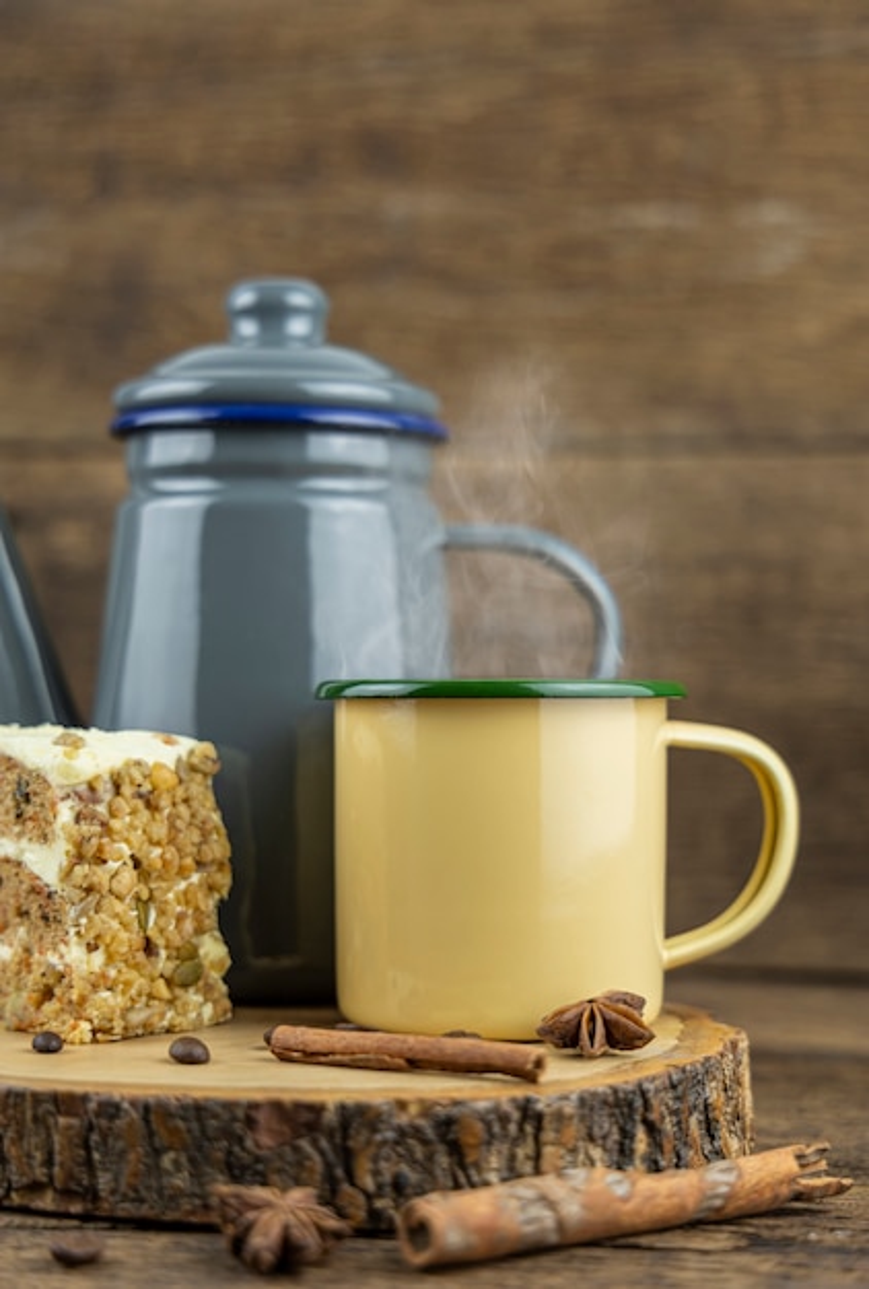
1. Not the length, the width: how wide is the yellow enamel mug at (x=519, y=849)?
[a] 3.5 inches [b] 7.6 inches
a
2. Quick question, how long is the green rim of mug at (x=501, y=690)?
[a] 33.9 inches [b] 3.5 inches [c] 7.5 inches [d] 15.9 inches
b
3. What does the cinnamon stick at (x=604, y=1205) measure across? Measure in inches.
0.6 inches
